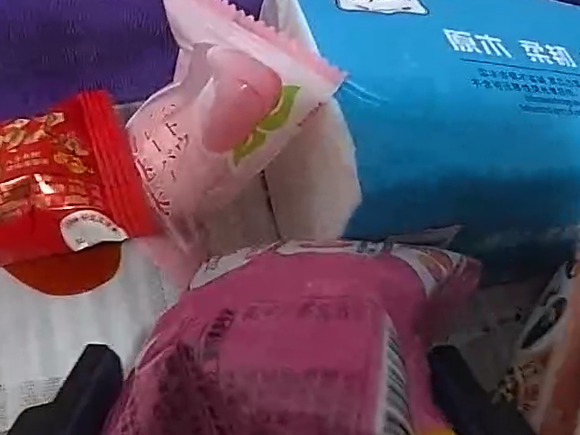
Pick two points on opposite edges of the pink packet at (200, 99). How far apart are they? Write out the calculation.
Physical size ≈ 4.9 cm
Endpoints: (140, 169), (266, 24)
Size in the image = √((266 - 140)² + (169 - 24)²) = 192 px
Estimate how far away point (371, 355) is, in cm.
8.1
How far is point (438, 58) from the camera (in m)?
0.134
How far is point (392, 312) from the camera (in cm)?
9.6
